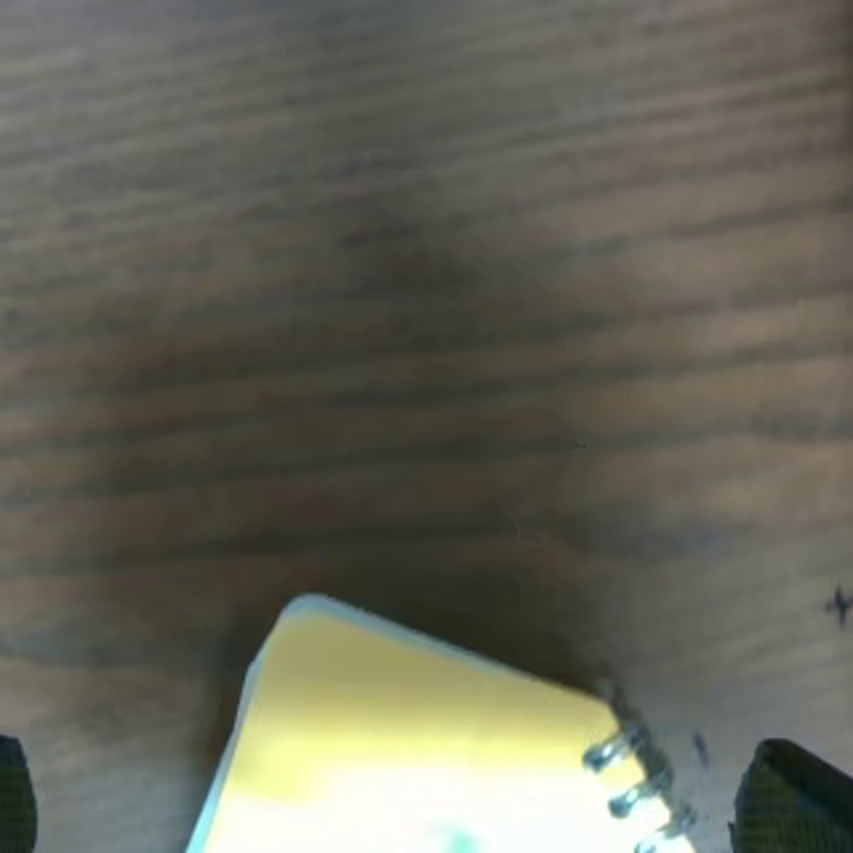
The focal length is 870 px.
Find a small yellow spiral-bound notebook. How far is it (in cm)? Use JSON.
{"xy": [438, 822], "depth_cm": 14.3}
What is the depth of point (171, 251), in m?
0.177
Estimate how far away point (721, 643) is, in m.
0.164
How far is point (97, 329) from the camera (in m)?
0.175
